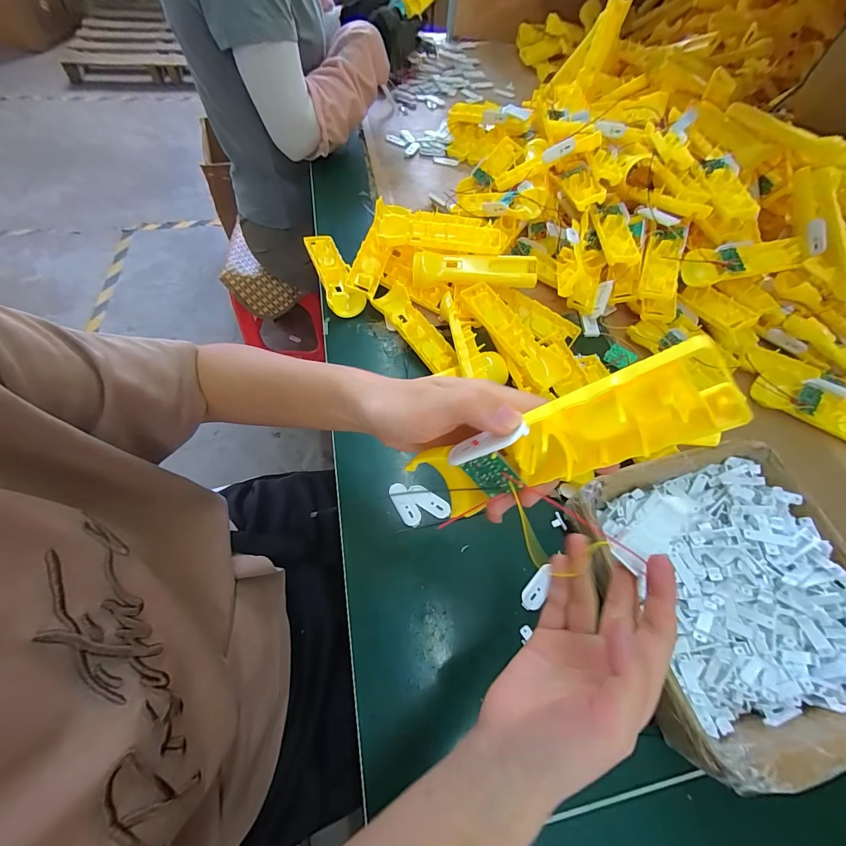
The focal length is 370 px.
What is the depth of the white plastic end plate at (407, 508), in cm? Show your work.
Endpoints: (393, 484), (417, 526)
True size ≈ 5.2 cm
Size in pixels = √((417 − 393)² + (526 − 484)²) = 48 px
Distance = focal length × true size / size in pixels = 370 × 5.2 / 48 = 40.1 cm
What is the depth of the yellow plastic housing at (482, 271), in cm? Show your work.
Endpoints: (412, 268), (536, 270)
True size ≈ 16.7 cm
Size in pixels = √((536 − 412)² + (270 − 268)²) = 124 px
Distance = focal length × true size / size in pixels = 370 × 16.7 / 124 = 49.8 cm
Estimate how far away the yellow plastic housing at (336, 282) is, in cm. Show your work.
Endpoints: (308, 237), (357, 316)
True size ≈ 13.8 cm
Size in pixels = √((357 − 308)² + (316 − 237)²) = 93 px
Distance = focal length × true size / size in pixels = 370 × 13.8 / 93 = 54.9 cm
